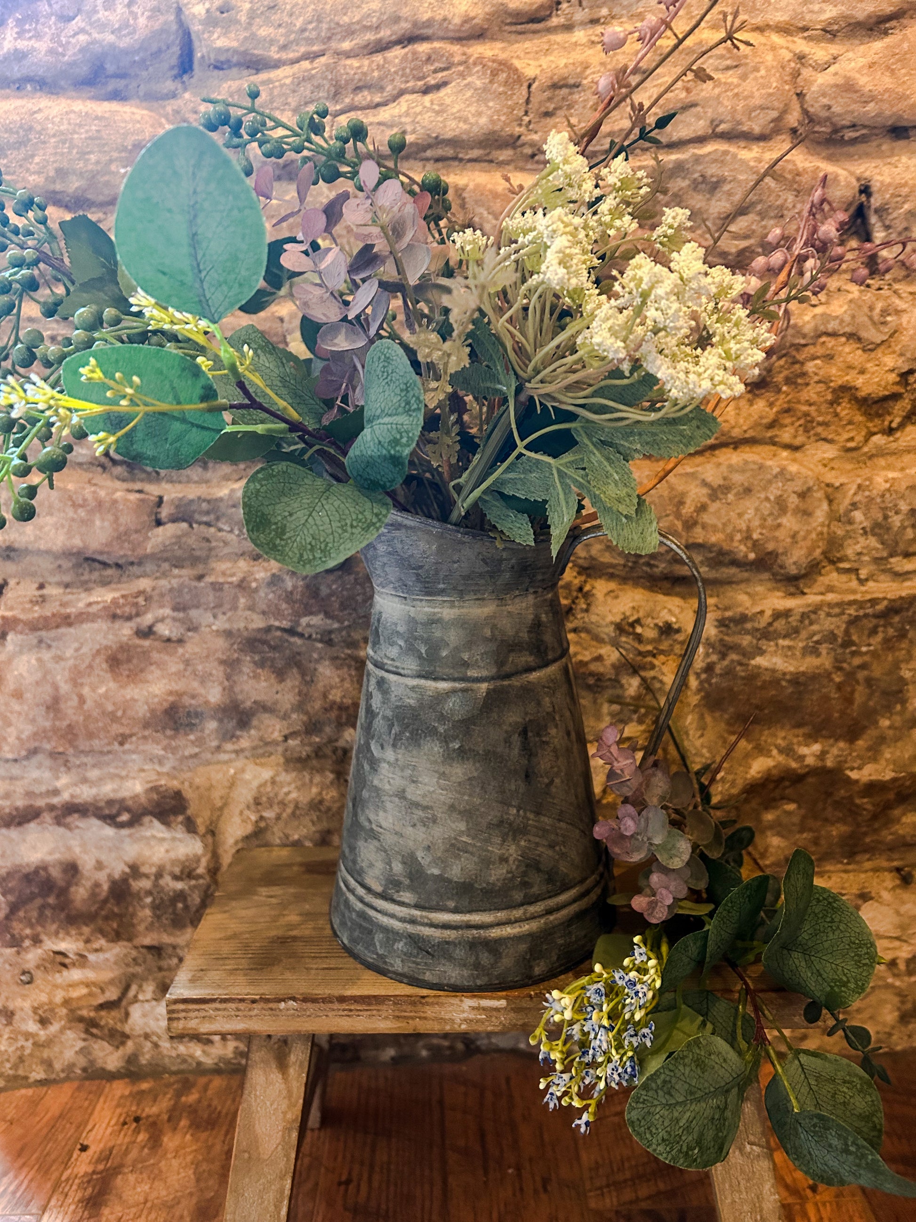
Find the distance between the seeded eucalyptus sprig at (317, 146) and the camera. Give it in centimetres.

About 52.5 centimetres

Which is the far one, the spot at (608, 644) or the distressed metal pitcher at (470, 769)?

The spot at (608, 644)

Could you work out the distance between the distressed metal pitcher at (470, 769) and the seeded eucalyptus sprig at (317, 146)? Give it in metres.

About 0.324 metres

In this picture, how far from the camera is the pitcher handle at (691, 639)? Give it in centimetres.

About 53.2 centimetres

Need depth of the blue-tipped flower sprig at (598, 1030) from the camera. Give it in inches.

About 18.6 inches

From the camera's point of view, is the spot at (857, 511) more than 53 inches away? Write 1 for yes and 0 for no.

0

